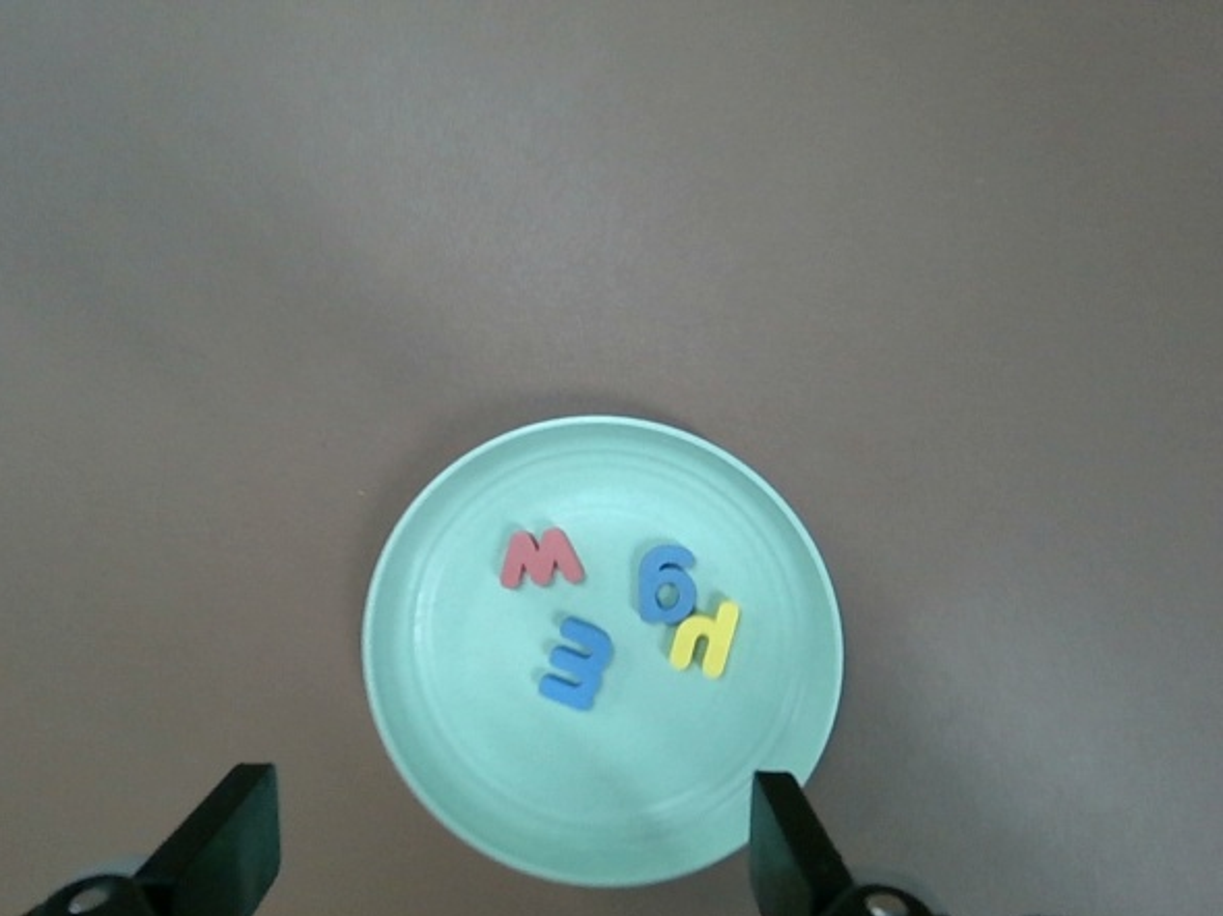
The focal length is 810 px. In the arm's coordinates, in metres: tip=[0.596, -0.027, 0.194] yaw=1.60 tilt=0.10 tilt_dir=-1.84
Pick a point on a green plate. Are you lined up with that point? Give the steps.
Green plate: at (616, 792)
Going straight down, the gripper lands at: (583, 623)
Error right in the image ~ 0.013 m
Error up in the image ~ -0.077 m
Image right, in the arm's axes = (cos(yaw), sin(yaw)) = (cos(1.60), sin(1.60)) = (-0.029, 1.000)
Image up, in the arm's axes = (-sin(yaw), cos(yaw)) = (-1.000, -0.029)
Move = error right * image right + error up * image up = 0.013 * (-0.029, 1.000) + (-0.077) * (-1.000, -0.029) = (0.077, 0.015) m
Goal = tip + move = (0.596, -0.027) + (0.077, 0.015) = (0.673, -0.012) m
Distance to move = sqrt(0.077**2 + 0.015**2) = 0.078 m
Lined up (within 0.02 m)? 0.078 >= 0.02, so no
